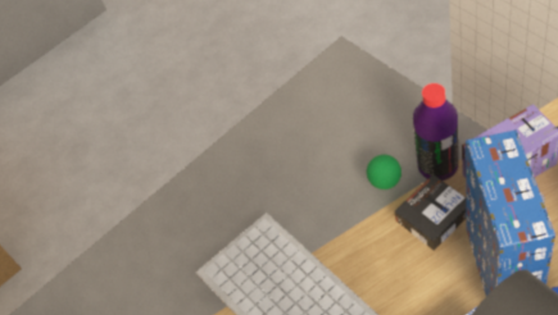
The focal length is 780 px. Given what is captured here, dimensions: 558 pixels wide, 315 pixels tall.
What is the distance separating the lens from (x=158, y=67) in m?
2.585

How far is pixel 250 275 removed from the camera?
1069 mm

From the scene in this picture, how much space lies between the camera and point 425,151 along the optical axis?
1059mm

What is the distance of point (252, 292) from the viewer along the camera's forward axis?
105.5 cm

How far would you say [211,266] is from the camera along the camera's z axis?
1087 mm

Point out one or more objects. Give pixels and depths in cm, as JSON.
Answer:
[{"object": "box", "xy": [432, 211], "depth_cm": 104.9}, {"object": "ball", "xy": [384, 172], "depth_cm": 108.2}]

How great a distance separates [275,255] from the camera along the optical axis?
3.543ft

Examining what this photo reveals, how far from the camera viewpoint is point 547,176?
42.40 inches

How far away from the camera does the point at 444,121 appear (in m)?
1.009
